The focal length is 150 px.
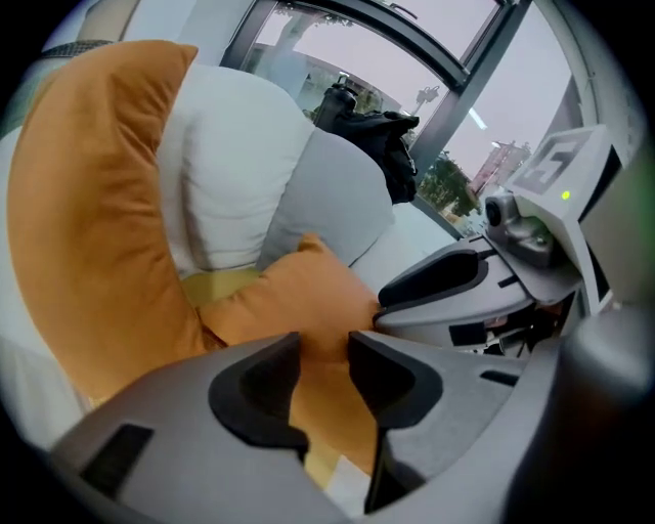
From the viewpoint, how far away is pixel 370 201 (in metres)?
0.29

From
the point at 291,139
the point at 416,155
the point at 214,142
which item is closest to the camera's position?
the point at 214,142

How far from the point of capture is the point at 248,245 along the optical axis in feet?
0.86

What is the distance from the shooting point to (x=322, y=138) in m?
0.26

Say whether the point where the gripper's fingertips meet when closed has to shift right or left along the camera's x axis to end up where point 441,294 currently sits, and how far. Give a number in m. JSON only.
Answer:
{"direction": "right", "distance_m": 0.067}

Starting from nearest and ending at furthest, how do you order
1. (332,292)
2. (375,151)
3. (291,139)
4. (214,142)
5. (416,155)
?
1. (332,292)
2. (214,142)
3. (291,139)
4. (375,151)
5. (416,155)

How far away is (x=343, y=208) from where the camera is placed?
270 mm

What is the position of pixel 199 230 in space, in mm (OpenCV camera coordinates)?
(-202, -45, 203)

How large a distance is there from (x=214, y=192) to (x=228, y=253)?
10.3 centimetres

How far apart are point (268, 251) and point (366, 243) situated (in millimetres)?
196

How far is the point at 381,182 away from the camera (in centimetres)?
29.7

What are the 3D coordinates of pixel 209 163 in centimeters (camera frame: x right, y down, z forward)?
(-17.2, -14.1, 17.3)

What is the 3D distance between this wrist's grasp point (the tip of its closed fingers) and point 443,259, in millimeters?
105

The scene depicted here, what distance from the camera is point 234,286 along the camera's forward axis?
239 millimetres

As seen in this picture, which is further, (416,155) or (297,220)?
(416,155)

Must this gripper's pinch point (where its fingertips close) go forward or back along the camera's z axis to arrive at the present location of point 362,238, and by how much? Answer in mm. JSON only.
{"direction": "forward", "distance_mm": 192}

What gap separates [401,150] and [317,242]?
0.35m

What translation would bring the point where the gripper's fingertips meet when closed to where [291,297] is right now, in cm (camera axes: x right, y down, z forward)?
(-3.9, -1.9, 2.2)

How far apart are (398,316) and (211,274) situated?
0.28 metres

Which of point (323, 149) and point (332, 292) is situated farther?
point (323, 149)

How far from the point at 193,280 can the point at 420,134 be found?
946 millimetres

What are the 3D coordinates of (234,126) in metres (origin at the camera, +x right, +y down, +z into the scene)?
(-0.141, -0.205, 0.173)

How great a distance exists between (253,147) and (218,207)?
110 millimetres

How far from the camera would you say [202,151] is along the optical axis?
16.1 centimetres

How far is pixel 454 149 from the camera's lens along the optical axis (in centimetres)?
55.5

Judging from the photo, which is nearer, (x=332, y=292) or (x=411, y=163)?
(x=332, y=292)

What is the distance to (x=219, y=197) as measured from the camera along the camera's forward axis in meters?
0.20
